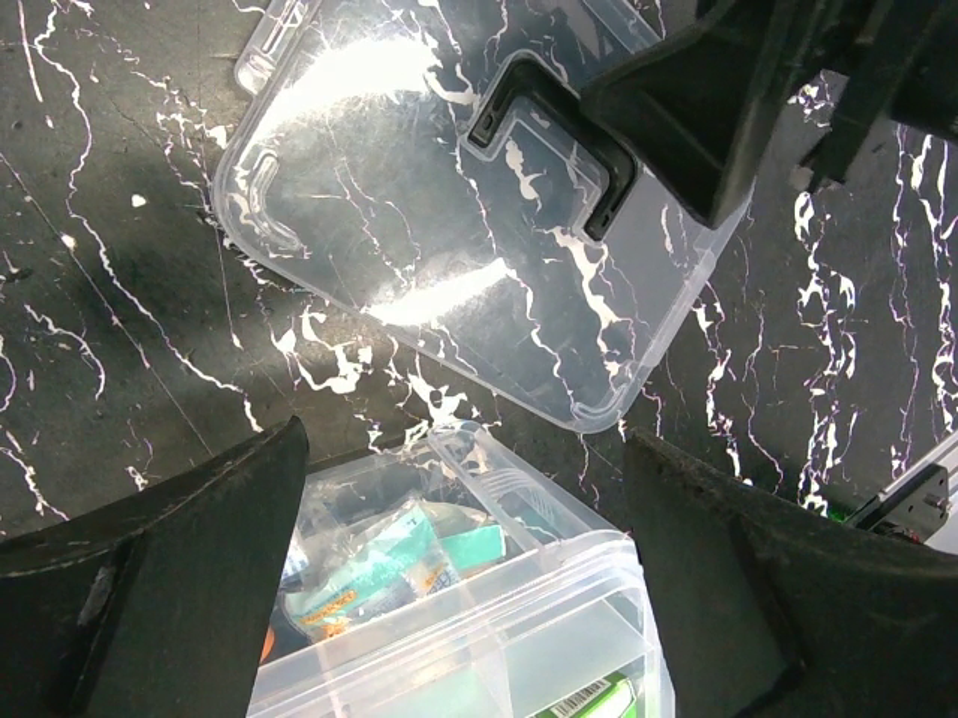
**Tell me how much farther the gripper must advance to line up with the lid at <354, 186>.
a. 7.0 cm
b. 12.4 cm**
b.

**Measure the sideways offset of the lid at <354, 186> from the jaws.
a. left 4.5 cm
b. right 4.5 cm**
a.

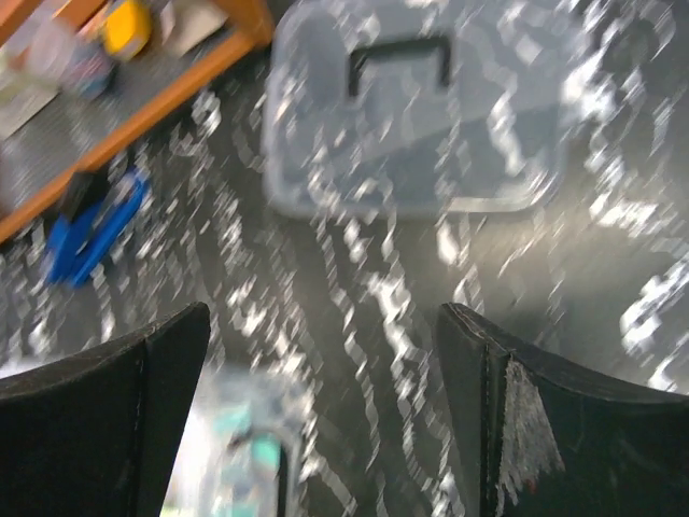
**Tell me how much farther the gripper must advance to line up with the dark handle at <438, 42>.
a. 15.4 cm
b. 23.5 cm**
b.

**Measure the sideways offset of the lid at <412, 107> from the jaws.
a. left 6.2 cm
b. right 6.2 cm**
b.

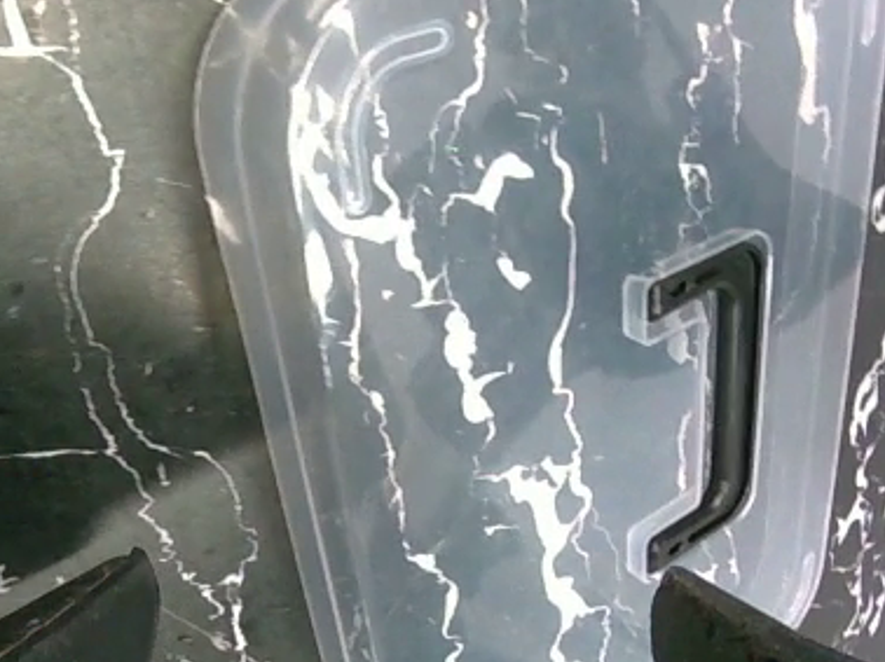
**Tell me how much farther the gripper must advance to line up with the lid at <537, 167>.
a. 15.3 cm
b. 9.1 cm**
b.

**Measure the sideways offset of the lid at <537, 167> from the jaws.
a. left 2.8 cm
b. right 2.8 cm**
b.

